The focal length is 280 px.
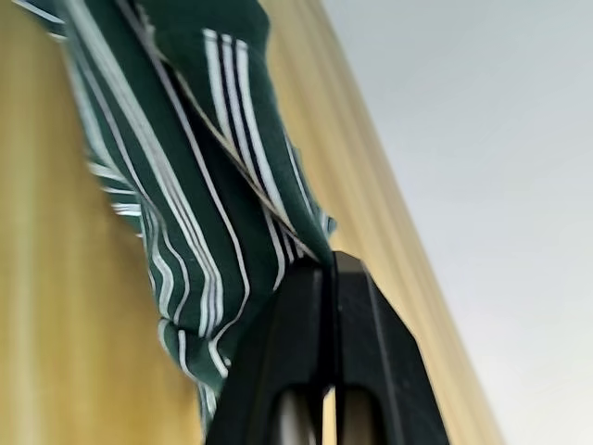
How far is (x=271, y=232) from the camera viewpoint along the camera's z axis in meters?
0.098

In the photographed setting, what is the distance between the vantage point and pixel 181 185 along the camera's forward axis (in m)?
0.115

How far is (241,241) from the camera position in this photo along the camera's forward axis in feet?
0.347

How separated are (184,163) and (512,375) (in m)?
0.685

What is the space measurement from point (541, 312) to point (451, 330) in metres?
0.159

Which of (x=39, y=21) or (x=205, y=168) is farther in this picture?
(x=39, y=21)

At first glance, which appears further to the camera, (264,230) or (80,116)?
(80,116)

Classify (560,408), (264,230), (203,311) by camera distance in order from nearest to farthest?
(264,230) → (203,311) → (560,408)

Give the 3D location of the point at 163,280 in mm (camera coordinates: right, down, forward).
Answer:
(-75, 23, 152)

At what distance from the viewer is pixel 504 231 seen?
54.5 cm

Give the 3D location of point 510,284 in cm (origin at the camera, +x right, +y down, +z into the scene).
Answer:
(40.6, 9.0, 55.0)

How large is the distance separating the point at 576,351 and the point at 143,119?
712 mm

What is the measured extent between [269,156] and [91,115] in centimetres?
12.6

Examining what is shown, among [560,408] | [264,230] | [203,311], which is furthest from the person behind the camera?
[560,408]

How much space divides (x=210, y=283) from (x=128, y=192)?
93mm

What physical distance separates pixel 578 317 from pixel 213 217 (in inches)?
26.13

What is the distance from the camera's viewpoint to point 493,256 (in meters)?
0.561

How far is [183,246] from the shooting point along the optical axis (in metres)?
0.136

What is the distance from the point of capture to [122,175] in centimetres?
15.2

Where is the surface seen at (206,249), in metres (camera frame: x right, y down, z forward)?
(-0.041, 0.005, 0.120)

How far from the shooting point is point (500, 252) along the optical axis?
0.553 m

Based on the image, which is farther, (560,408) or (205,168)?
(560,408)

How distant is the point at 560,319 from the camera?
50.6 cm
